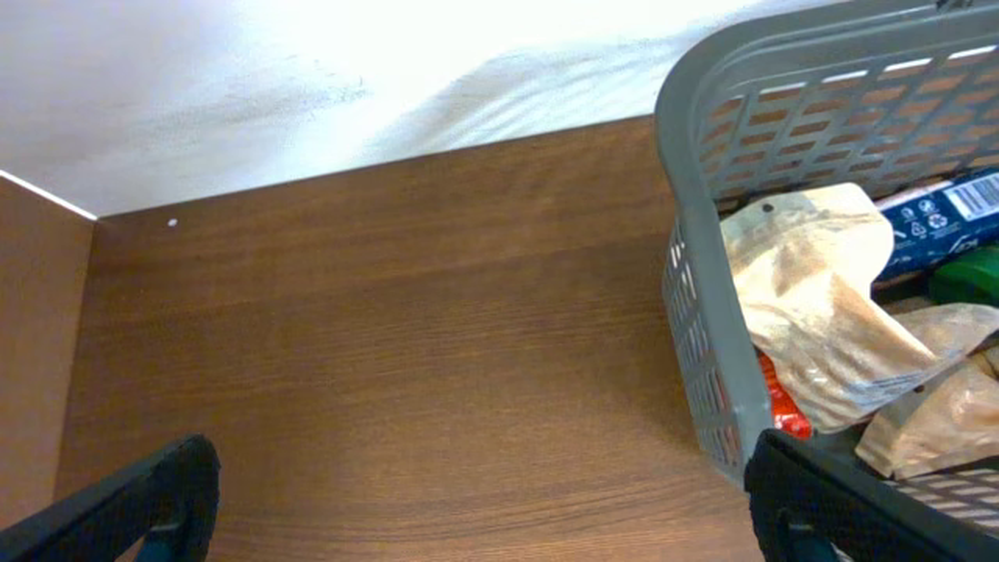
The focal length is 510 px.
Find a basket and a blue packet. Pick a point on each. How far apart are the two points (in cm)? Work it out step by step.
Basket: at (834, 94), depth: about 31.2 cm
Blue packet: at (942, 216), depth: about 40.4 cm
Offset in the image plane: about 16.1 cm
Depth offset = 40.4 - 31.2 = 9.2 cm
Distance = sqrt(offset in the image plane^2 + depth offset^2) = sqrt(16.1^2 + 9.2^2) = 18.5 cm
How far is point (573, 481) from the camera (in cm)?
47.6
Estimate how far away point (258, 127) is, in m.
0.53
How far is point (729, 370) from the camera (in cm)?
22.4
